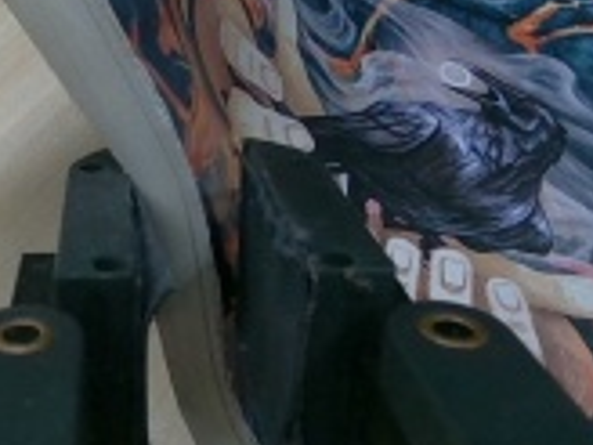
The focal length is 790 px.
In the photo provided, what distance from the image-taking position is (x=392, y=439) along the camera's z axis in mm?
76

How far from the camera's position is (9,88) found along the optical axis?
18.4cm

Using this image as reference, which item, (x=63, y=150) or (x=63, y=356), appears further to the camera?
(x=63, y=150)

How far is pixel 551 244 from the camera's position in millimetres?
146

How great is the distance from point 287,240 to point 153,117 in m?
0.02

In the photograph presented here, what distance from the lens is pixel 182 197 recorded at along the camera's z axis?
9.0cm

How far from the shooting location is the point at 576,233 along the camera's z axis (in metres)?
0.15

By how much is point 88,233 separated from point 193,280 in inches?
0.66

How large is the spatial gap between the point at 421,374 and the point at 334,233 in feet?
0.06

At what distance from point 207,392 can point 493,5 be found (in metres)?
0.13

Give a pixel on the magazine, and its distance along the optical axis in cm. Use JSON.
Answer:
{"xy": [518, 27], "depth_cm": 19.0}

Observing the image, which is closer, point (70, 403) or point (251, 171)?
point (70, 403)

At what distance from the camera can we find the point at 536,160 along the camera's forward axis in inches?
6.52

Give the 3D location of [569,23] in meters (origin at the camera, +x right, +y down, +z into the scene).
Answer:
(0.061, -0.046, 0.192)

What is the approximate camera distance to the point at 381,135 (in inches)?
6.47

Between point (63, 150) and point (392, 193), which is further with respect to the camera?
point (63, 150)

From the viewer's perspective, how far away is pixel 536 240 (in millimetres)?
147

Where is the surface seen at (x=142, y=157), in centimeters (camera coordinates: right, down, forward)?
(-1.7, -0.7, 8.6)
